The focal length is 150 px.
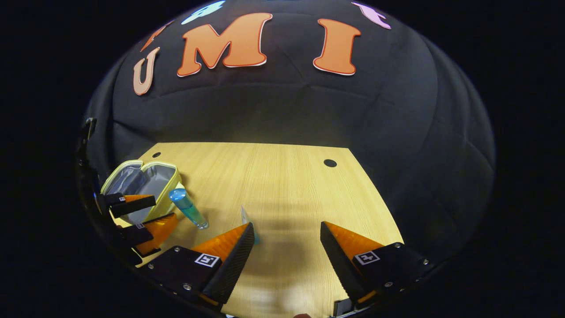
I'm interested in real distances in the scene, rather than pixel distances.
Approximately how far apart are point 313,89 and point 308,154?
29.7 cm

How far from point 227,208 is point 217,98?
45.4 centimetres

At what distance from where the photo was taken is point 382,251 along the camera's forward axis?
0.06 meters

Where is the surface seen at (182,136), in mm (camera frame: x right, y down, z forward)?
(-513, -157, 583)

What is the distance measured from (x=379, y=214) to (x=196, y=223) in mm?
502

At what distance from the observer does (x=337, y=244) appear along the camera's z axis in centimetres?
9.5

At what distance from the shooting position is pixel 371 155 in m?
0.65

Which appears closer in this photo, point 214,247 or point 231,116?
point 214,247

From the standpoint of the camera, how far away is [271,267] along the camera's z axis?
218mm

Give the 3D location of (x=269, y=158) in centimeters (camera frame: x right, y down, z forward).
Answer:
(-5.1, -1.9, 54.5)

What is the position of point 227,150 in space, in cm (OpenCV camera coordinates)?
(-24.4, -6.3, 58.1)

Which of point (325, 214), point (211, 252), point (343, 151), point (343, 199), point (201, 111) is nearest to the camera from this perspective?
point (211, 252)

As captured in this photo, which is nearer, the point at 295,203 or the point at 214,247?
the point at 214,247

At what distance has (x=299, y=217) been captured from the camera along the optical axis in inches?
13.28

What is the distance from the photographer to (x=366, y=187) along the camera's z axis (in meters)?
0.43

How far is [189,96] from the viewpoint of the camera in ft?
1.42

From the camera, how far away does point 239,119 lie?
0.54m

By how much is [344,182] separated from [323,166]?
10.9 cm

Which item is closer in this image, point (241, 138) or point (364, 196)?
point (364, 196)

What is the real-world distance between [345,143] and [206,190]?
62.6 cm

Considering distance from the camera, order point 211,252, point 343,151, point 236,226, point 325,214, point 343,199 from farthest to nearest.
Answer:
point 343,151, point 343,199, point 325,214, point 236,226, point 211,252

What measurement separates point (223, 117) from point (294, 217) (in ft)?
1.65

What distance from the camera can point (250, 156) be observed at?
1.804 feet
